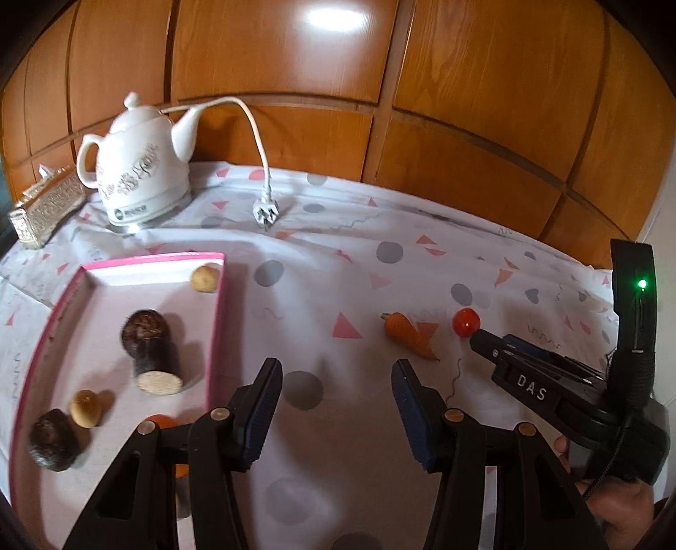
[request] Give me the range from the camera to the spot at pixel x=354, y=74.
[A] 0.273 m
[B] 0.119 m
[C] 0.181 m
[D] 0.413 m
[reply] [A]
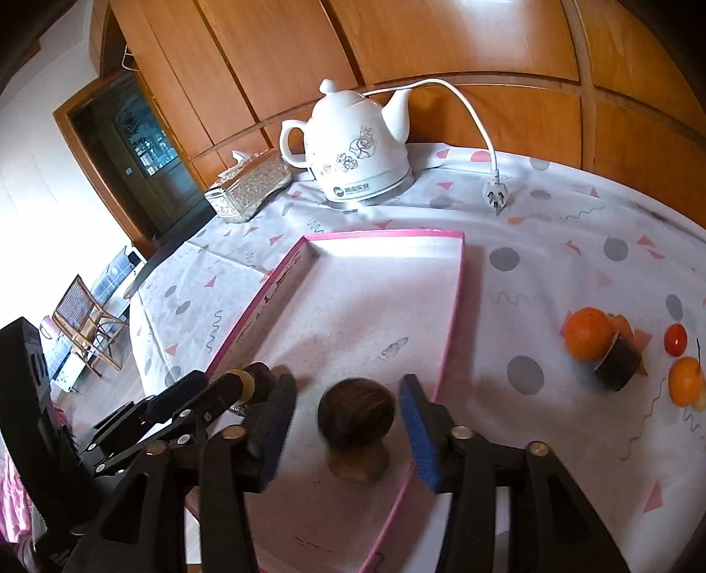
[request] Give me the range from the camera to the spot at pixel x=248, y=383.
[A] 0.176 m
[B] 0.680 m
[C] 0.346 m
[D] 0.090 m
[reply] [A]
